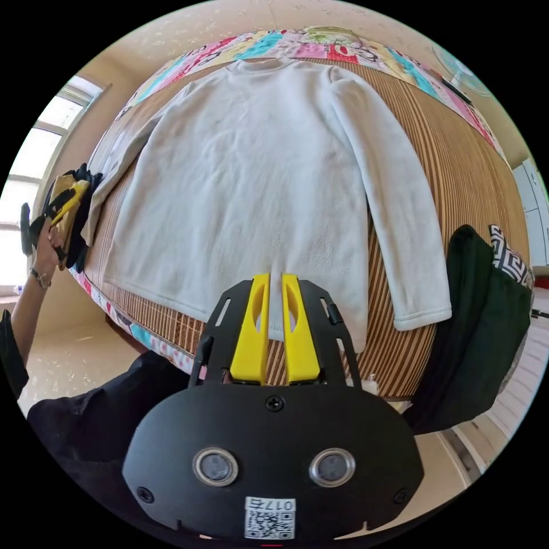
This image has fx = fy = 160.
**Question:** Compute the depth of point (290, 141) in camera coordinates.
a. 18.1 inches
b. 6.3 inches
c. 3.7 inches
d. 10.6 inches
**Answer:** b.

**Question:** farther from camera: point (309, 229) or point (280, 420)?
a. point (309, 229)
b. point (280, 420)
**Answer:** a.

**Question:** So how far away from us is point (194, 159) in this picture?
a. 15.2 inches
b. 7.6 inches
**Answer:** b.

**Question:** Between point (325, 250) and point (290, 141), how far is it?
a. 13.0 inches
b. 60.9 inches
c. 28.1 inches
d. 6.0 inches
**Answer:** d.

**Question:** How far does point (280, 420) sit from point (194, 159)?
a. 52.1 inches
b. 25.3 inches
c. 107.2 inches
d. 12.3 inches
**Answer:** d.

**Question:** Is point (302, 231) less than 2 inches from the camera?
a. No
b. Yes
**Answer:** a.

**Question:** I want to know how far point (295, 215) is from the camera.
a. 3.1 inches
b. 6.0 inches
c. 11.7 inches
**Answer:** b.

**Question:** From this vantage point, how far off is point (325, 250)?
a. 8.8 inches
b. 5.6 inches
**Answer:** b.

